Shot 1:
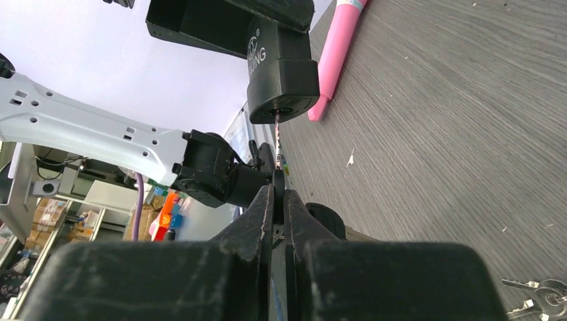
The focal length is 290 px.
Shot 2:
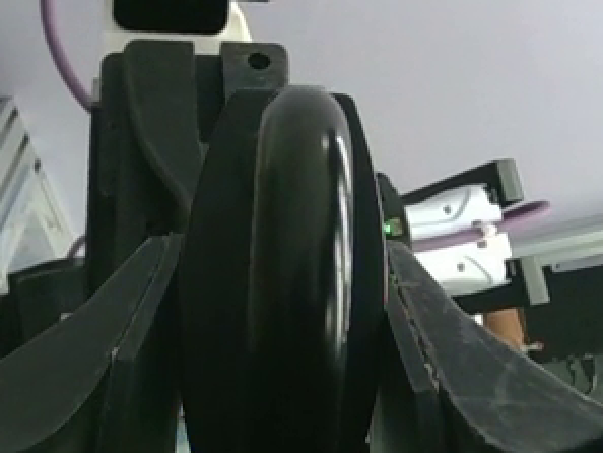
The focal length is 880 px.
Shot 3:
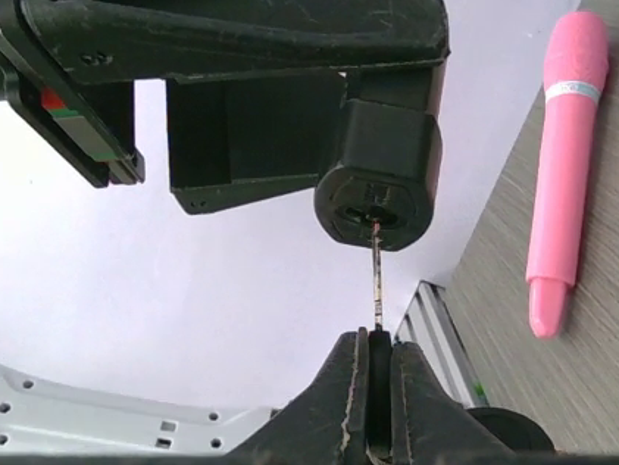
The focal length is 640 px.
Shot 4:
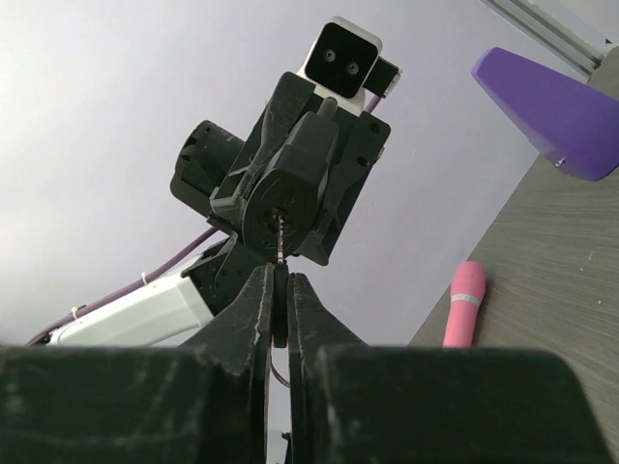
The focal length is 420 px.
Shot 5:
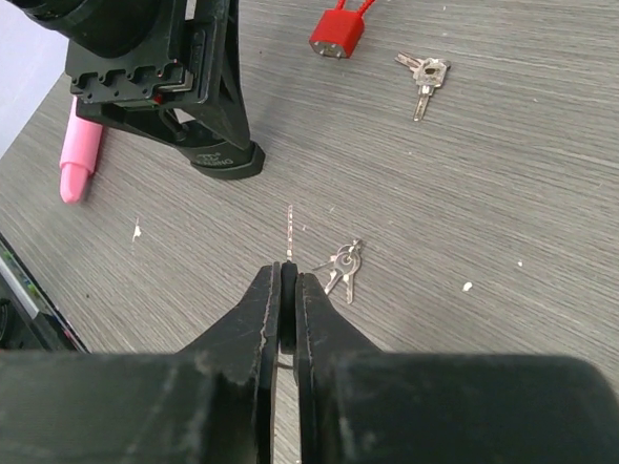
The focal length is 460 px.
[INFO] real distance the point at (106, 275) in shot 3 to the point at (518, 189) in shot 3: 17.0 inches.
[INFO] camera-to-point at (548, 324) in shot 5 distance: 8.8 inches.
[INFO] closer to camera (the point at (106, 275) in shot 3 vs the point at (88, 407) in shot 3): The point at (88, 407) in shot 3.
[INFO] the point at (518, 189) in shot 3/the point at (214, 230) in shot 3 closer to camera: The point at (518, 189) in shot 3.
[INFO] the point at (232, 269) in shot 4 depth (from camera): 13.6 inches.
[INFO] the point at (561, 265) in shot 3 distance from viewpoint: 15.3 inches.
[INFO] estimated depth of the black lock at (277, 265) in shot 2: 4.0 inches.
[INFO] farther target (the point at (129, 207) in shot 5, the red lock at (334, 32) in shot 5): The point at (129, 207) in shot 5.
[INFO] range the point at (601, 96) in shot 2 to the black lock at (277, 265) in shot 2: 32.8 inches.
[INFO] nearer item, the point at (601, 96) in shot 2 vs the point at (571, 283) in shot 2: The point at (601, 96) in shot 2.
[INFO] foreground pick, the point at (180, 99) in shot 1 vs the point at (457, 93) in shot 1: The point at (457, 93) in shot 1.
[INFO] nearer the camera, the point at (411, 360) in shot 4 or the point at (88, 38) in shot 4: The point at (411, 360) in shot 4.
